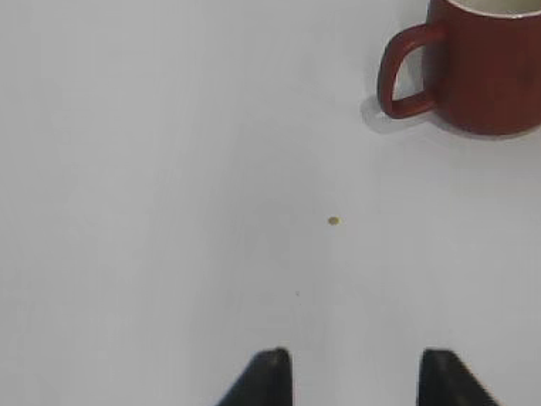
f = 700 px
(1) Say which is more distant from the camera: the point at [372, 342] or the point at [452, 186]. Tell me briefly.
Solution: Looks like the point at [452, 186].
(2) At what distance from the camera does the point at [240, 300] appear? Tell me briefly.
Solution: It's 35.0 cm away.
(3) Need depth of the point at [528, 267] from the camera. Tell me briefly.
Solution: That's 33.6 cm.
(4) Measure the straight-line distance from the point at [41, 193] to the point at [256, 24]. Tell me briefly.
Solution: It comes to 20.0 cm.
(5) Estimate the camera's range to the point at [256, 24]. Tell me briefly.
Solution: It's about 52.0 cm away.
(6) For this image, determine the depth of the point at [41, 193]. Tell me briefly.
Solution: I'd say 42.5 cm.
(7) What's the as-the-crow-flies distance from the point at [372, 342] to the point at [159, 212]? Tell me briefly.
Solution: Straight line: 14.8 cm.
